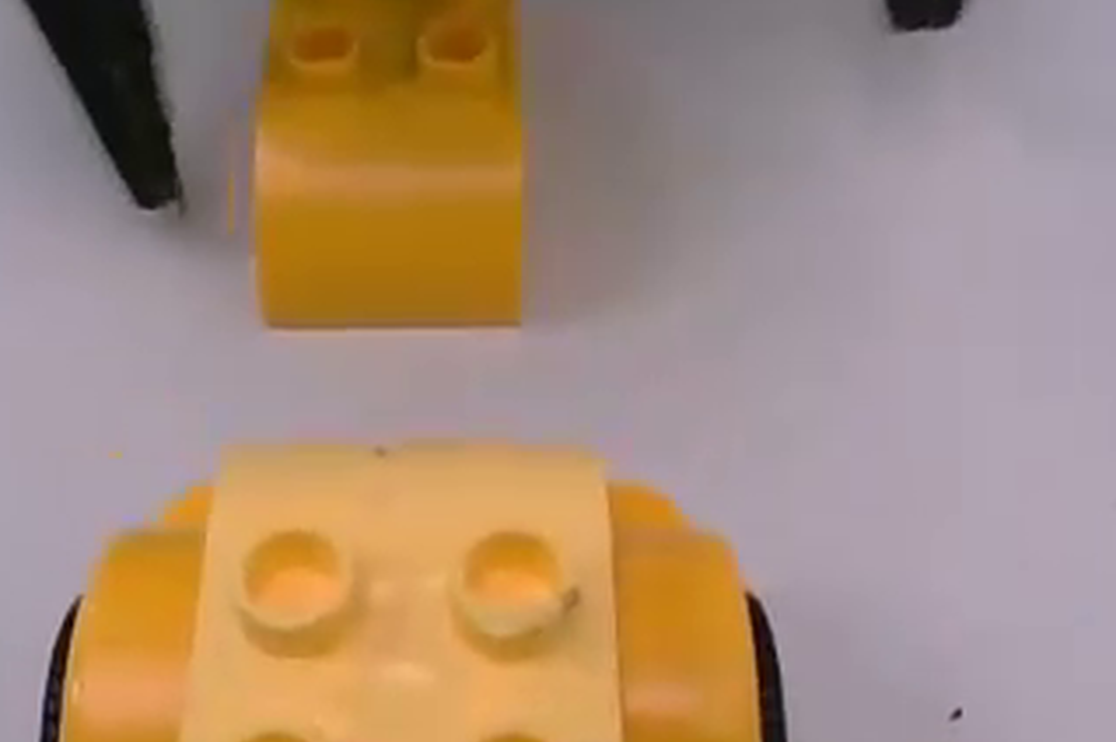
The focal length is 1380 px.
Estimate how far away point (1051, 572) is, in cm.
14.8
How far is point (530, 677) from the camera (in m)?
0.10
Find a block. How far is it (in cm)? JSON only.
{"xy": [393, 215], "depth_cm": 15.9}
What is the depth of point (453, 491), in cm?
10.9
